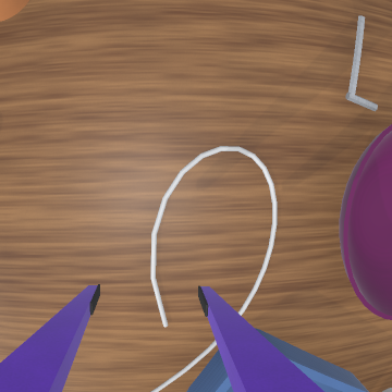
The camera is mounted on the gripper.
Looking at this photo, what's the depth of the point at column 336, row 281? Give it in cm. -> About 23.8 centimeters.
Distance of the hex key at column 356, row 68 from the lens? Give it in cm. -> The depth is 21.6 centimeters.
How far from the camera would you say the point at column 386, row 78 is? Give it in cm. -> Somewhere near 22.6 centimeters.
